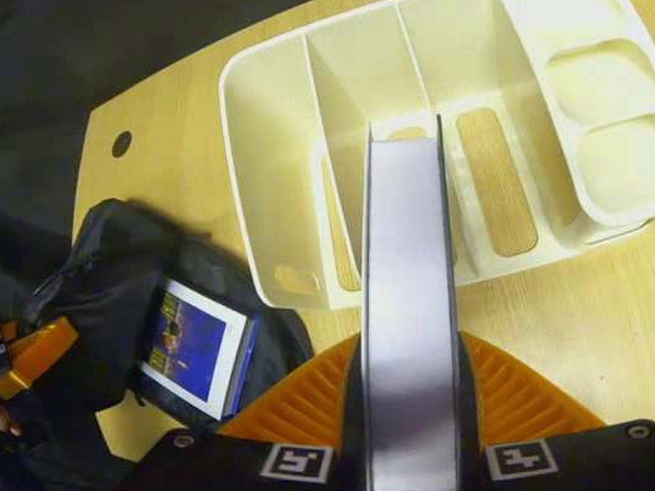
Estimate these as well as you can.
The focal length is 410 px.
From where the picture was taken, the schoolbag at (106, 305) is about 14.0 inches away.
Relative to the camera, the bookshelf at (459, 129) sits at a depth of 15.6 inches.
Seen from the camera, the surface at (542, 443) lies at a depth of 2.8 inches.
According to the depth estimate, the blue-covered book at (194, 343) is 17.4 inches from the camera.
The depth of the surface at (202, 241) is 20.5 inches.
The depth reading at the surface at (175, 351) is 17.8 inches.
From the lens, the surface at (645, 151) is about 7.8 inches away.
